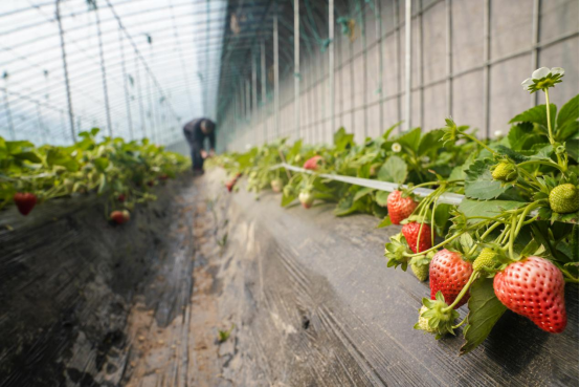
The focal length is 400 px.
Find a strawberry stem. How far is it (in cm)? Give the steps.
Position in the image: (551, 131)
Endpoints: (543, 89), (562, 171)
Size in the image = √((562 − 543)² + (171 − 89)²) = 84 px
Real size ≈ 6.0 cm
Distance = focal length × real size ÷ size in the image = 400 × 6.0 ÷ 84 = 28.6 cm
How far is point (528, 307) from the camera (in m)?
0.216
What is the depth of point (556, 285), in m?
0.213
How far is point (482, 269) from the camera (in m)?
0.234
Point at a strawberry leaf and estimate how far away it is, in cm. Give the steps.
Position in the image: (481, 314)
Endpoints: (468, 352), (490, 278)
Size in the image = √((490 − 468)² + (352 − 278)²) = 77 px
Real size ≈ 4.6 cm
Distance = focal length × real size ÷ size in the image = 400 × 4.6 ÷ 77 = 23.9 cm
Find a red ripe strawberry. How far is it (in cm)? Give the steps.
Position in the image: (534, 293)
Endpoints: (508, 266), (566, 323)
Size in the image = √((566 − 508)² + (323 − 266)²) = 81 px
Real size ≈ 4.4 cm
Distance = focal length × real size ÷ size in the image = 400 × 4.4 ÷ 81 = 21.7 cm
